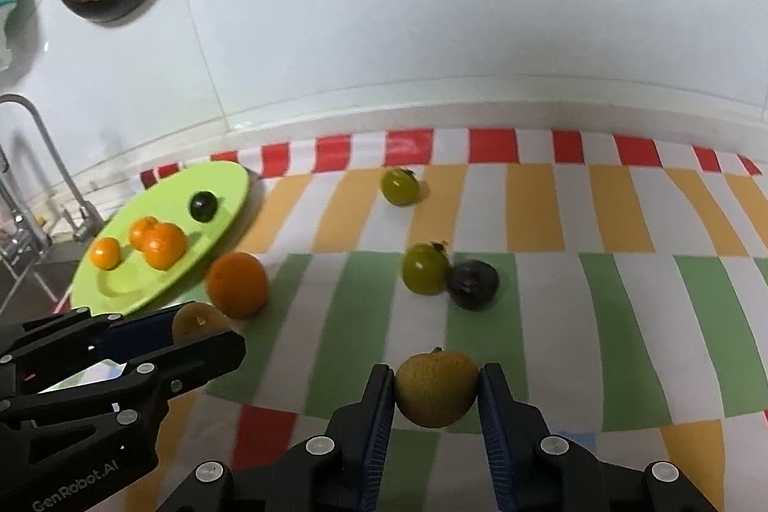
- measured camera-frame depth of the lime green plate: 24.2 cm.
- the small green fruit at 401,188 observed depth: 26.1 cm.
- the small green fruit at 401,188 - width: 2.8 cm.
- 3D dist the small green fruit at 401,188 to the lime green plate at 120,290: 26.4 cm.
